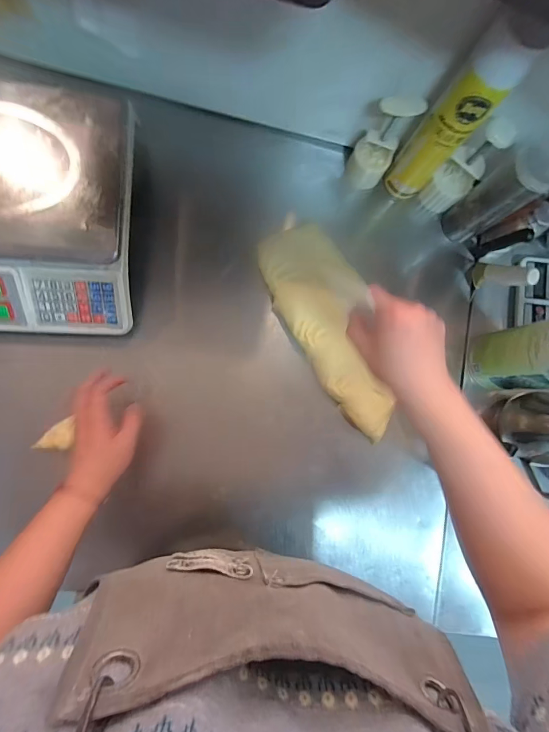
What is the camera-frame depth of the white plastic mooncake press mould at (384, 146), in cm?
58.1
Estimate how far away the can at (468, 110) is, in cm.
52.5
